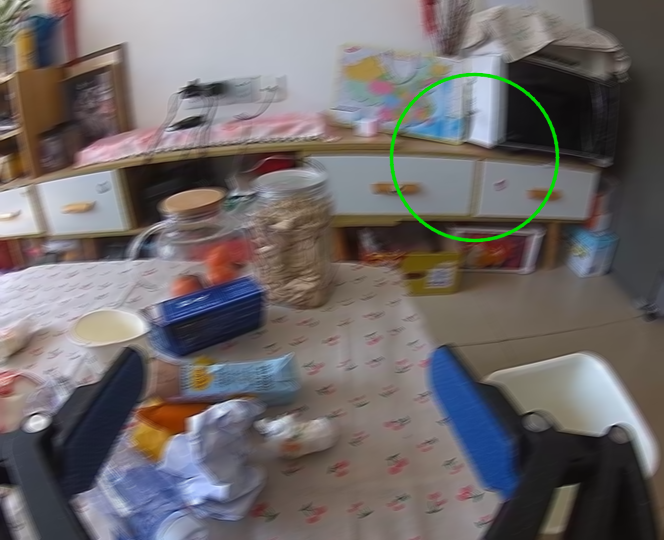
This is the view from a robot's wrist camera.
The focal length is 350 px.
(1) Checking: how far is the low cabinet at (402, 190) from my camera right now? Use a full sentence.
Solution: The distance from the camera to the low cabinet at (402, 190) is 91.0 centimeters.
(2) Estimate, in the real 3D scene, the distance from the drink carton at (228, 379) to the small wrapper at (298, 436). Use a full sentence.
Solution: The Euclidean distance from the drink carton at (228, 379) to the small wrapper at (298, 436) measures 7.0 centimeters.
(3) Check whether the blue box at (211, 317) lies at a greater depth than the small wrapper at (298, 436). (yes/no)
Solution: yes
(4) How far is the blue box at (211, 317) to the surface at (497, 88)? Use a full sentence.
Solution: Measured in 3D, the distance from the blue box at (211, 317) to the surface at (497, 88) is 87.0 centimeters.
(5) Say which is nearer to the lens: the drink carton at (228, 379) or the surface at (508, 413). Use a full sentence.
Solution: Of the drink carton at (228, 379) and the surface at (508, 413), the one in front from the camera's view is the surface at (508, 413).
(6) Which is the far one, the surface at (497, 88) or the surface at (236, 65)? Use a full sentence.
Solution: When the surface at (497, 88) and the surface at (236, 65) are compared by camera distance, the farther is the surface at (236, 65).
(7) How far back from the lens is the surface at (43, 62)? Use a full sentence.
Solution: The picture puts the surface at (43, 62) at a depth of 78.0 centimeters.
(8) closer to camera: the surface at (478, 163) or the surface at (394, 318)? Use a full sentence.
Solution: Between the surface at (478, 163) and the surface at (394, 318), the lens is nearest to the surface at (394, 318).
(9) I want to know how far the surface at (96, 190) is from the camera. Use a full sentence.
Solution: The distance between the lens and the surface at (96, 190) is 86.8 centimeters.
